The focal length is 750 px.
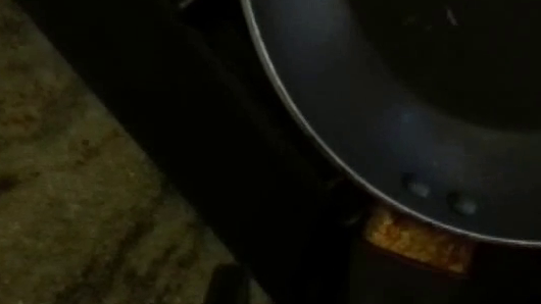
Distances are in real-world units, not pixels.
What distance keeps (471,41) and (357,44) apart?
0.137ft

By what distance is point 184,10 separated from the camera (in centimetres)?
27.3

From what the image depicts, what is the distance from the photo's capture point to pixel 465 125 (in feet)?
0.923

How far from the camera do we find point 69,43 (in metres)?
0.337

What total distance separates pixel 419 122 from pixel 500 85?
34 millimetres

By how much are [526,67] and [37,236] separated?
238mm

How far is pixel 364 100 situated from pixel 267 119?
0.075 metres

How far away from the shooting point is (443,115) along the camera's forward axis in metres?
0.282

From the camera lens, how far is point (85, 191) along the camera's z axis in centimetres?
35.9

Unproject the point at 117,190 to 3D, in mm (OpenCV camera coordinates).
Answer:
(-72, 19, 358)

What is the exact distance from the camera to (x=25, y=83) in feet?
1.139

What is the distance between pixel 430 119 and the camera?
0.280m

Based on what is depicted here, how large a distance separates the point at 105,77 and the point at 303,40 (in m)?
0.114

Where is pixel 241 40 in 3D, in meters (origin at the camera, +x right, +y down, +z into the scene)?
(-0.012, -0.046, 0.318)

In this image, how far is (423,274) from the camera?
0.257 m

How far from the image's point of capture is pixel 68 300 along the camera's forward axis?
376 millimetres

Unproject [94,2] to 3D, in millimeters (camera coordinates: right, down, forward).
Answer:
(-75, -63, 331)
